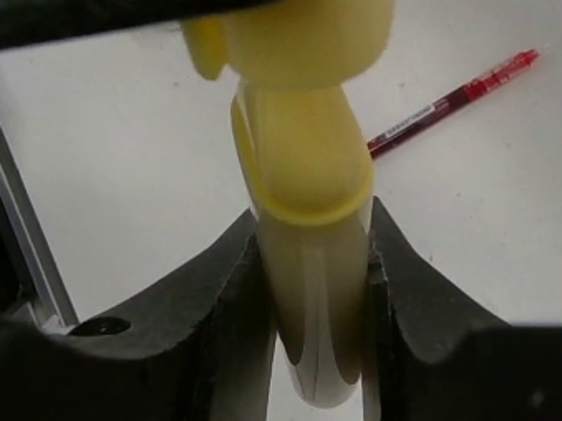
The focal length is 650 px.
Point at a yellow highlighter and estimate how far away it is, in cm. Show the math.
Location: (294, 47)
Opposite edges: (192, 54), (363, 70)
Apparent span = sqrt((363 - 192)**2 + (70 - 54)**2) = 172 px
True span ~ 1.7 cm
Distance = focal length * true span / apparent span = 650 * 1.7 / 172 = 6.4 cm
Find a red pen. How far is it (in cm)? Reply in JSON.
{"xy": [511, 67], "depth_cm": 32.9}
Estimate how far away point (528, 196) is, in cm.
31.3
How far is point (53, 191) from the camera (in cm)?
43.8
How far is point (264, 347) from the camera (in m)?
0.127
